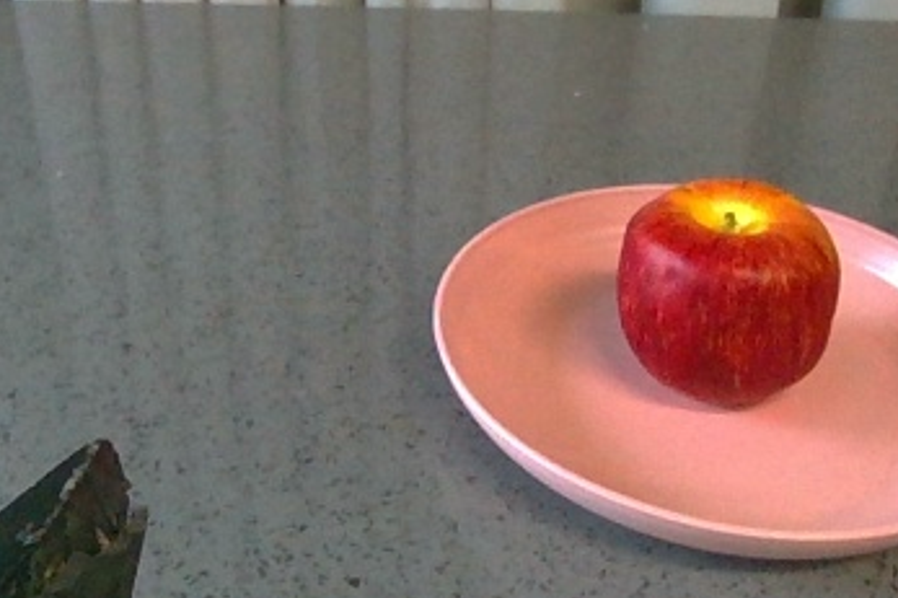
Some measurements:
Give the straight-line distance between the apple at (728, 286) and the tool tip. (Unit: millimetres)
About 221 mm
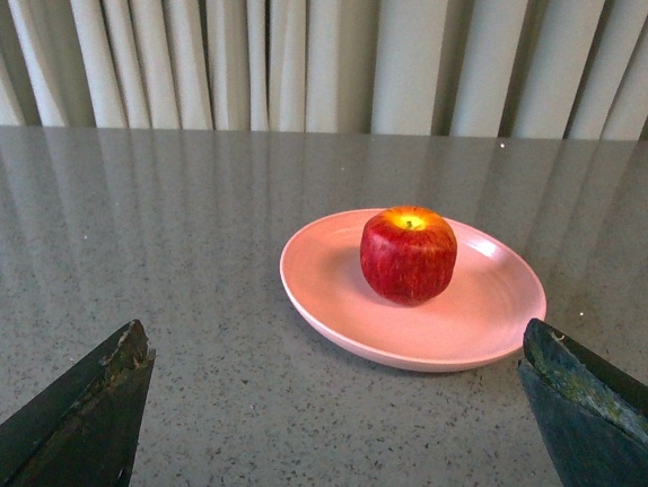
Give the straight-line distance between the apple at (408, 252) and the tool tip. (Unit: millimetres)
About 221 mm
